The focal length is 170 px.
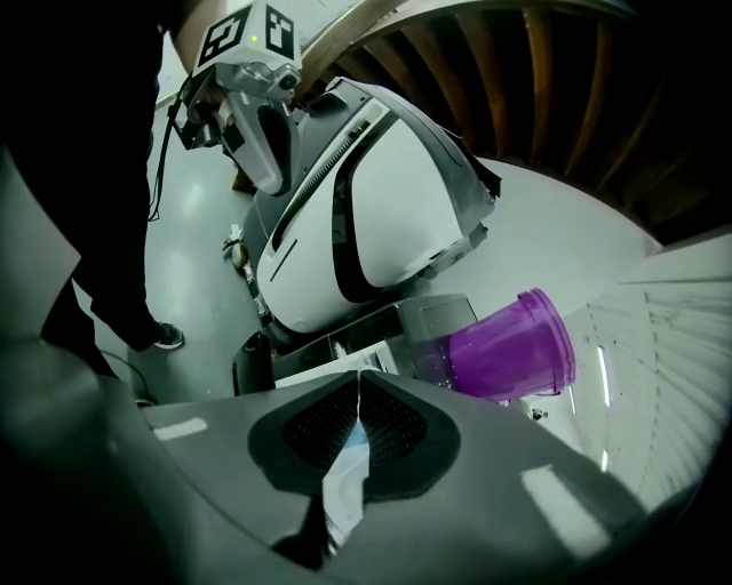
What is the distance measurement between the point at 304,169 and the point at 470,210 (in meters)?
0.465

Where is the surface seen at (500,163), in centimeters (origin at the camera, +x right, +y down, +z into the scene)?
(114.4, -103.7, 103.2)

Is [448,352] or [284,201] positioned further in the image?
[284,201]

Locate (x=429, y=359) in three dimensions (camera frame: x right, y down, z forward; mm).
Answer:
(85, 93, 205)

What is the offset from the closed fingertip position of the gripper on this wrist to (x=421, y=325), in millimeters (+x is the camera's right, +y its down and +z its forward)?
(86, -1, 121)

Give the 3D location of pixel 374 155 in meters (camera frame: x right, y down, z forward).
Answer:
(0.025, -0.298, 0.335)

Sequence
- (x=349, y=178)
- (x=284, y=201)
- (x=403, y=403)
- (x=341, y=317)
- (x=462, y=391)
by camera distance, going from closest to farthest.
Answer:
(x=403, y=403) → (x=462, y=391) → (x=349, y=178) → (x=284, y=201) → (x=341, y=317)

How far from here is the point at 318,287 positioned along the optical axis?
20.77 inches

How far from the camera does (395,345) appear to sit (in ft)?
0.692

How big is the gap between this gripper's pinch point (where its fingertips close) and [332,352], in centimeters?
18.2

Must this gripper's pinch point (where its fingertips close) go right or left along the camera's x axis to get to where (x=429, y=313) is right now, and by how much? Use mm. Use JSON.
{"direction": "right", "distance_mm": 112}

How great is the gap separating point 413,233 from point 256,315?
851mm

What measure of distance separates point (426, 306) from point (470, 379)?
0.133m

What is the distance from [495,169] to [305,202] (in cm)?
159.8

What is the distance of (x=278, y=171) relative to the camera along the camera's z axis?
0.423ft

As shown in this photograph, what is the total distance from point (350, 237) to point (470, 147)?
163.3 cm

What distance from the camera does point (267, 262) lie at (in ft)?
2.009

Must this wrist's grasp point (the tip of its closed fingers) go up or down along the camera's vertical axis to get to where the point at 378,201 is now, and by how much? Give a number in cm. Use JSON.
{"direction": "up", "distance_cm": 25.1}

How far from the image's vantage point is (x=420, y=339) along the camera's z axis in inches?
8.28

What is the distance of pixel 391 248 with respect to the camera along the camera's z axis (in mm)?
419

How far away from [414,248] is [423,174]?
0.570 ft

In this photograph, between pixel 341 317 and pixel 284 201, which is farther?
pixel 341 317

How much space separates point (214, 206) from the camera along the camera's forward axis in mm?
885

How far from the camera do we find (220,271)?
782 mm

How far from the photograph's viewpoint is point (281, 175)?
13.3 cm

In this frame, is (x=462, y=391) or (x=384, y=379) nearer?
(x=384, y=379)

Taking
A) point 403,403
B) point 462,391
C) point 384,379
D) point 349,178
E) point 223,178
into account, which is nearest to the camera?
point 403,403
